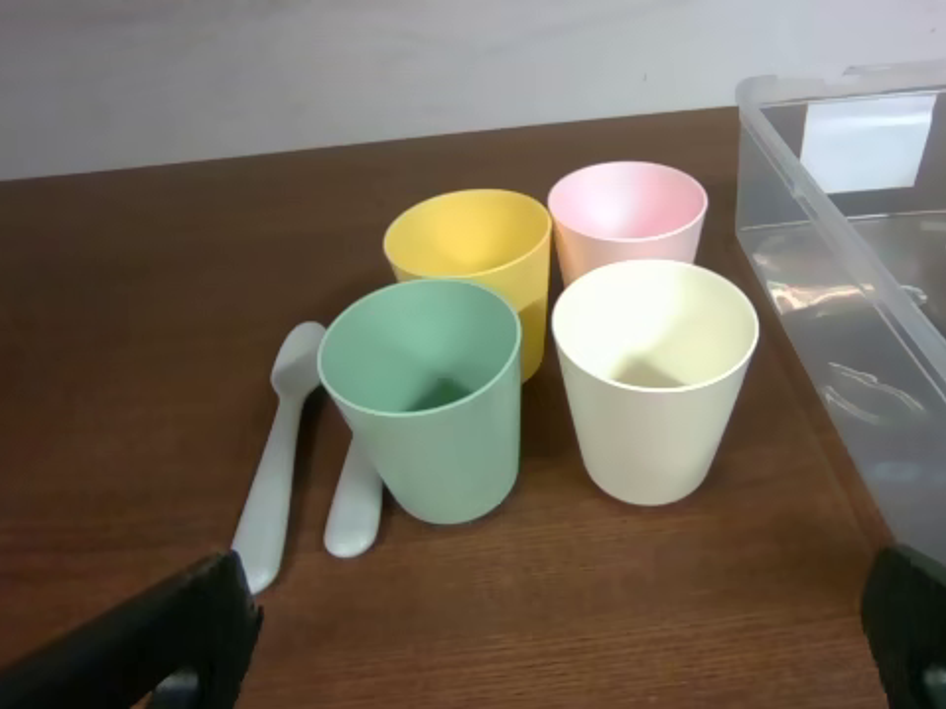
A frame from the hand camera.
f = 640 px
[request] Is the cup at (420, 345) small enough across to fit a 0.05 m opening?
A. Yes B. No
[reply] B
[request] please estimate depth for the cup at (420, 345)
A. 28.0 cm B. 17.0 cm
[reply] A
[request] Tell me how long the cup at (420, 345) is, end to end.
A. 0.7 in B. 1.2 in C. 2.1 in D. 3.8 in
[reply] D
